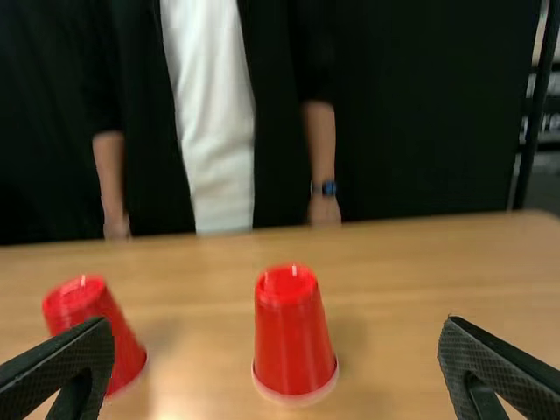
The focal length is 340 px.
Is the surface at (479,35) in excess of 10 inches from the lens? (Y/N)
Y
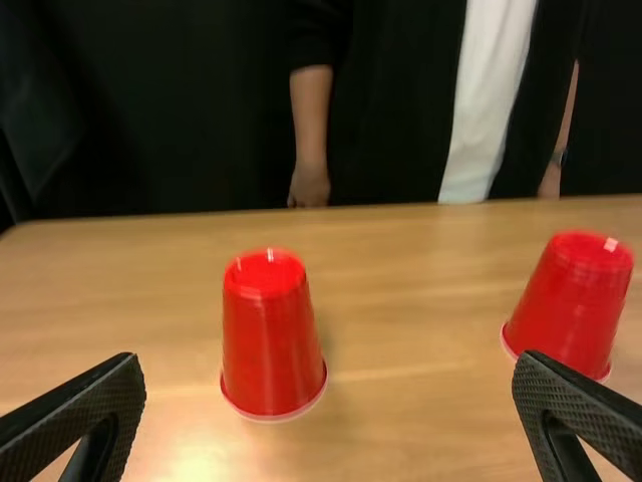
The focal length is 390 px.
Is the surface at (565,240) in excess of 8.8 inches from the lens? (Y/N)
Y
